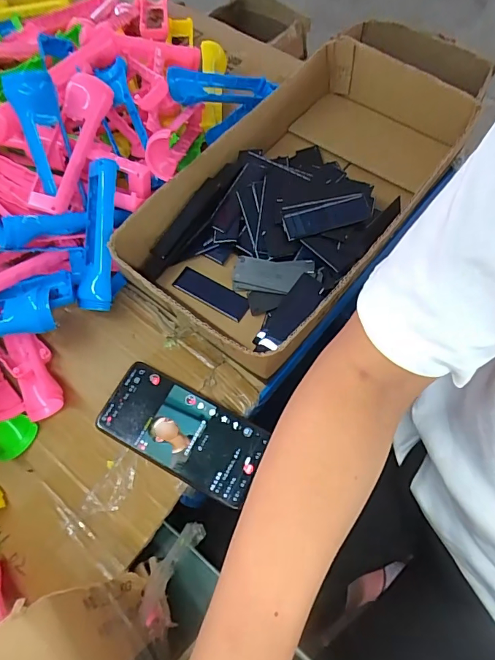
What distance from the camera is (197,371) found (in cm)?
45.0

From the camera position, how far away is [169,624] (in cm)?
36.8

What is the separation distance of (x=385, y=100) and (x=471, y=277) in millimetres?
457

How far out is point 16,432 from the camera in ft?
1.452

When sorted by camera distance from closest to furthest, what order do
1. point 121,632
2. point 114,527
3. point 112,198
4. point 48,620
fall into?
point 48,620
point 121,632
point 114,527
point 112,198

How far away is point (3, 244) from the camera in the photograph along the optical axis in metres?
0.438

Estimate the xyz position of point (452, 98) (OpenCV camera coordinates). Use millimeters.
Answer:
(253, -286, 527)

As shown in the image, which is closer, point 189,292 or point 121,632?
point 121,632

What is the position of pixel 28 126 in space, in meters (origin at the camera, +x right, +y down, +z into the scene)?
(-0.223, -0.207, 0.434)

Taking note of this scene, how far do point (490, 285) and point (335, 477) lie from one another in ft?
0.478

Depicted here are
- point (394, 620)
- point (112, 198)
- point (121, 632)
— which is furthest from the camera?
point (394, 620)

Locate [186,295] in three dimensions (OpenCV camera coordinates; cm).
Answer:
(-6.9, -3.9, 48.3)

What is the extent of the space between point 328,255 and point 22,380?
35.3 cm

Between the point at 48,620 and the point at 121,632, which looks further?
the point at 121,632

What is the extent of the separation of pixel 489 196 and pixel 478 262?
3.3 centimetres

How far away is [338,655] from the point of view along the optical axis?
18.85 inches

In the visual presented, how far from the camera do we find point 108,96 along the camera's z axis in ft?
1.537

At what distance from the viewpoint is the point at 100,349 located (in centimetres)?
47.7

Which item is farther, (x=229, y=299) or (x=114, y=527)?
(x=229, y=299)

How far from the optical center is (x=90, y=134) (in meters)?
0.462

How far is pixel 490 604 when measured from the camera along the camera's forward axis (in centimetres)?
43.8

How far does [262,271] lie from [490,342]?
0.885 ft

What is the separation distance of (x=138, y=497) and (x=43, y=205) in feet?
1.036
